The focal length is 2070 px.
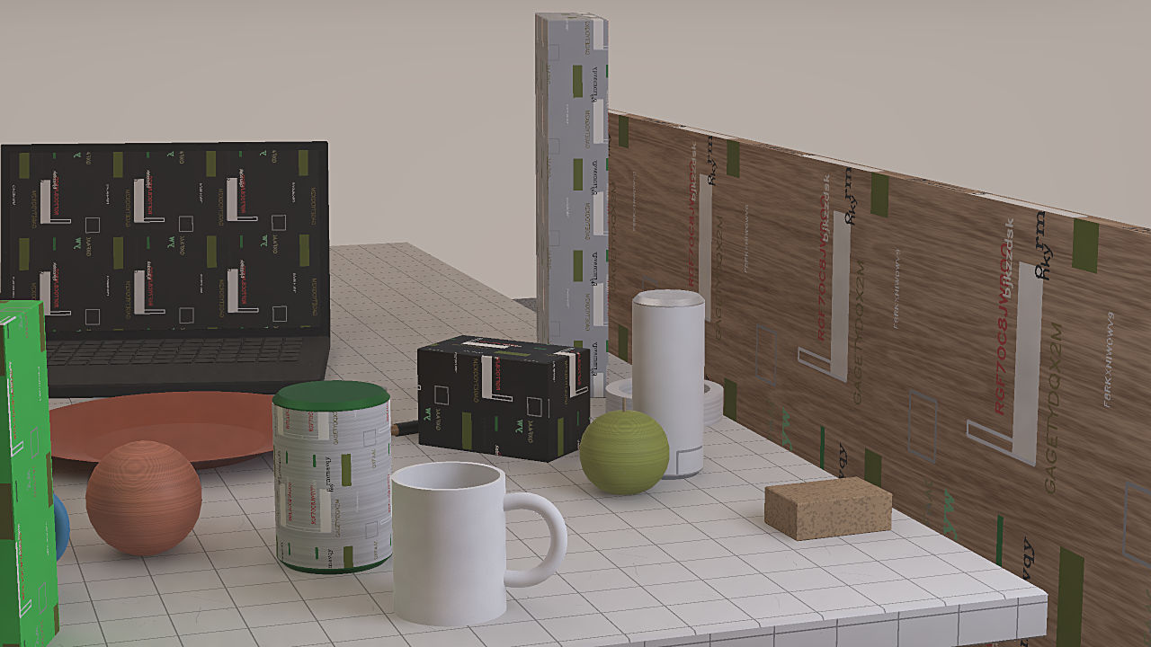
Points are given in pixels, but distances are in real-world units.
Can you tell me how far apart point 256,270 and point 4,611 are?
3.035 feet

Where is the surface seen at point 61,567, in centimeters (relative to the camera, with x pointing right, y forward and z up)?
(-32.5, 130.9, -15.4)

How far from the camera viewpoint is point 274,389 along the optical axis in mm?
1806

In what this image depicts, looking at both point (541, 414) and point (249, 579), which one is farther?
point (541, 414)

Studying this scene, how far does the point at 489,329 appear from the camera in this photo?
6.922ft

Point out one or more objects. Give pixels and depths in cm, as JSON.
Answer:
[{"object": "plate", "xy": [169, 421], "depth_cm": 168.4}]

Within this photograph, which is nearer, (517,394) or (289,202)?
(517,394)

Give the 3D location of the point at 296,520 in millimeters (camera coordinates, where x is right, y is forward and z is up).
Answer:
(-174, 1288, -123)

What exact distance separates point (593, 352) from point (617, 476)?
34.3 centimetres

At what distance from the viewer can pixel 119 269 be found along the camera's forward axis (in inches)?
78.79

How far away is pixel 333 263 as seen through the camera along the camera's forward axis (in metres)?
2.542

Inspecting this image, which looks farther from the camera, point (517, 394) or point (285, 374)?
point (285, 374)

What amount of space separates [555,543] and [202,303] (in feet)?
2.897

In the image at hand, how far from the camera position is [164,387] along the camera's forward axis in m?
1.797

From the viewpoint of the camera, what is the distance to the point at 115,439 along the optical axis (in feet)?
5.338

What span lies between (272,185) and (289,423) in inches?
30.57

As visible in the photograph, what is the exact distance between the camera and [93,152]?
2.010 m

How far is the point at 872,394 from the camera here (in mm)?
2021
